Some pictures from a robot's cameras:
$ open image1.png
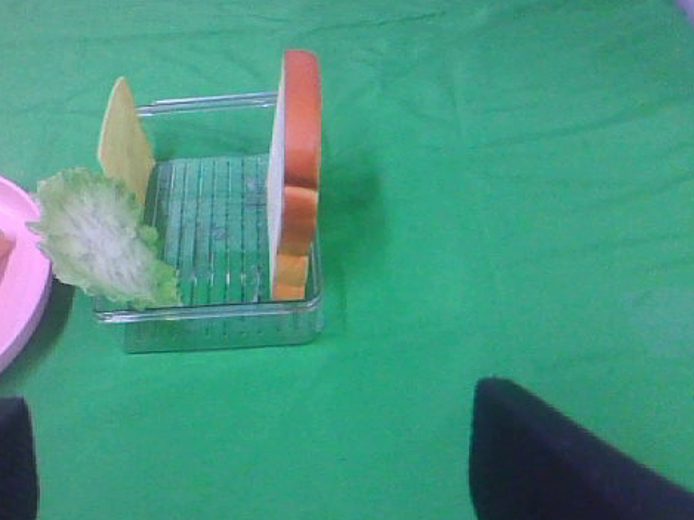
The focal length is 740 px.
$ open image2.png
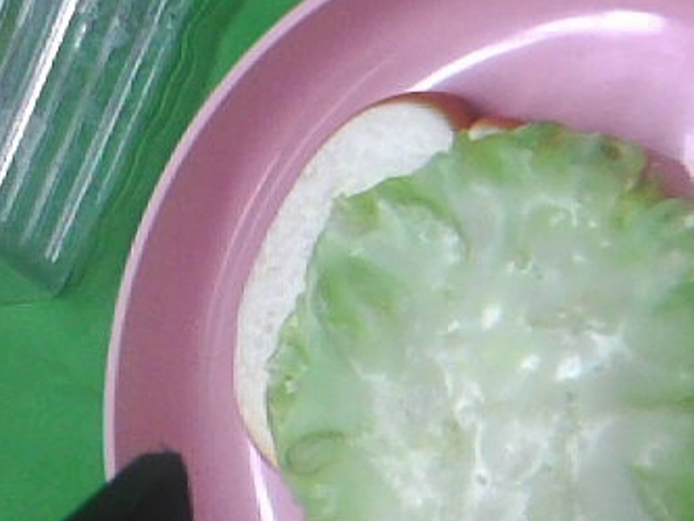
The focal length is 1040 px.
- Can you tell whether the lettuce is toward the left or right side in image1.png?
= left
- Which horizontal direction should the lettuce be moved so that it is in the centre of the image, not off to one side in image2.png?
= left
